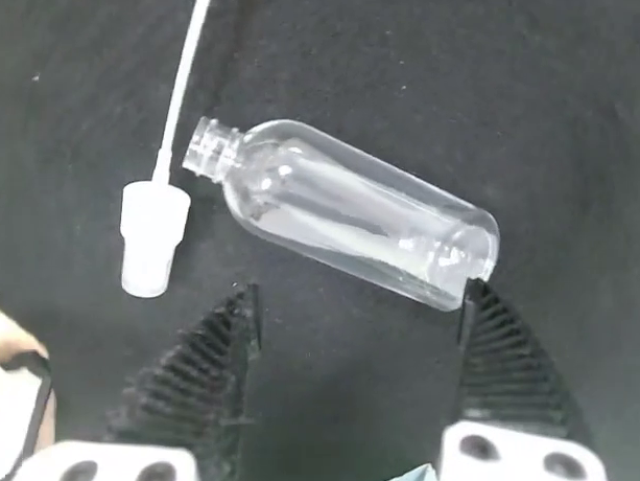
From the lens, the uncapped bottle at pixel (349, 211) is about 19.3 centimetres away.
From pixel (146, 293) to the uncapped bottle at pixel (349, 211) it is 8.6 centimetres.
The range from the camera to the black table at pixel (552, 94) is 18.7 centimetres.
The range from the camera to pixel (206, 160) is 17.4 centimetres.
